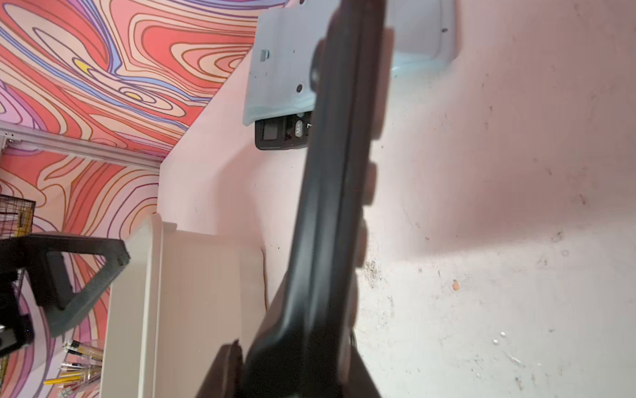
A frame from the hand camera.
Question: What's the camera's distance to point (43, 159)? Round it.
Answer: 0.73 meters

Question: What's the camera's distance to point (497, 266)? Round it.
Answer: 0.20 meters

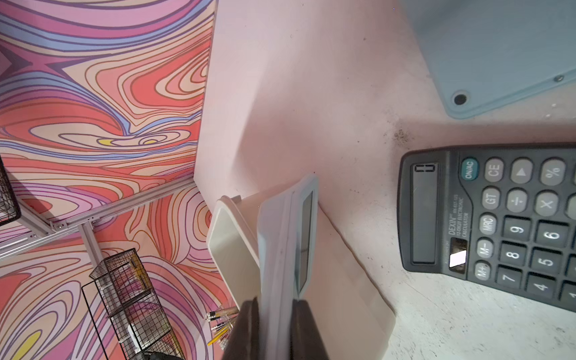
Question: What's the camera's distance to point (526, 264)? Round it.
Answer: 0.19 meters

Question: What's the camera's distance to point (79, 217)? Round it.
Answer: 0.69 meters

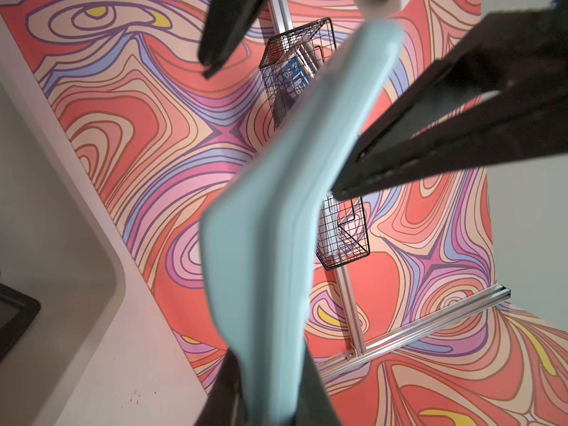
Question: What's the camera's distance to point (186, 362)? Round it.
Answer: 0.58 meters

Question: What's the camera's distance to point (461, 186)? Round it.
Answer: 0.74 meters

